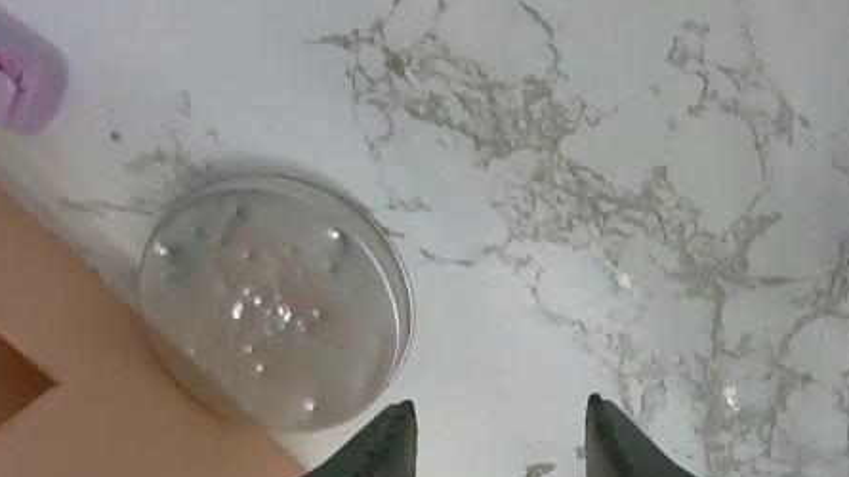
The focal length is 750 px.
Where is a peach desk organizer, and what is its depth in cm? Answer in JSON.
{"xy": [41, 428], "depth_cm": 20.0}
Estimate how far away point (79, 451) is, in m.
0.204
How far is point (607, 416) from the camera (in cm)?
13.0
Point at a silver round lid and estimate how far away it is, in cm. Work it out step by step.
Location: (273, 285)
Edge pixels: (140, 303), (411, 303)
Size in pixels = 411 − 140 = 271 px
True size ≈ 8.5 cm
Depth = focal length × true size ÷ size in pixels = 750 × 8.5 ÷ 271 = 23.5 cm
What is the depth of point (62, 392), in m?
0.211
